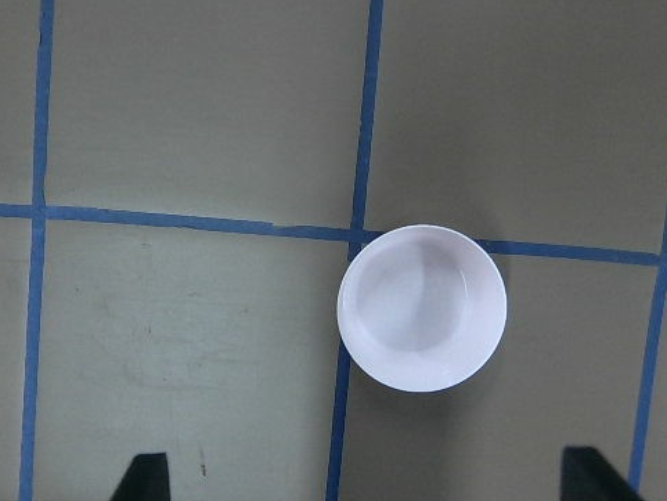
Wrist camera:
| straight-line distance the spot at pixel <399, 7> to the pale pink bowl at <424, 309> | 22.9 centimeters |
| depth at the pale pink bowl at <424, 309> | 50.3 centimeters |
| the spot at pixel <399, 7> camera range | 47.6 centimeters |
| the spot at pixel <215, 314> camera distance | 49.8 centimeters |
| distance between the spot at pixel <51, 356> and the spot at pixel <599, 299> | 43.0 centimeters |
| the spot at pixel <215, 314>–the spot at pixel <530, 130> distance | 28.0 centimeters |
